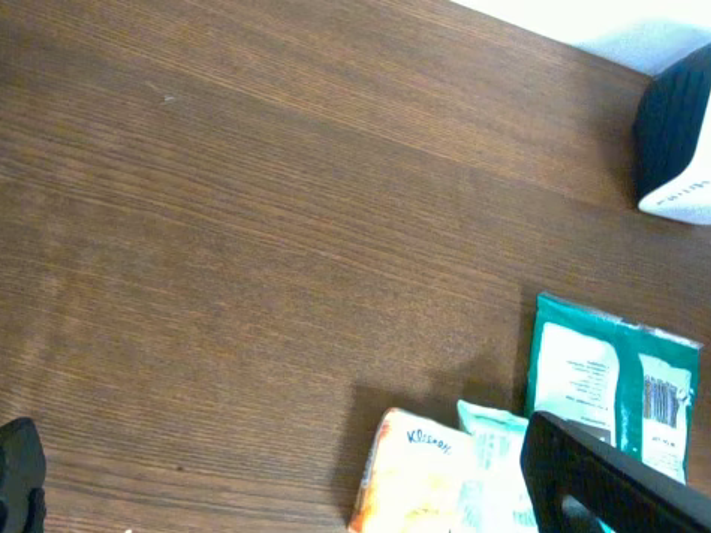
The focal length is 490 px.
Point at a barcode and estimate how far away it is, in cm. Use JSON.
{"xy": [662, 403], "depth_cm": 34.2}
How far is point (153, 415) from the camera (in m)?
0.280
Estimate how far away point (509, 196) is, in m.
0.374
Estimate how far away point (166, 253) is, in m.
0.303
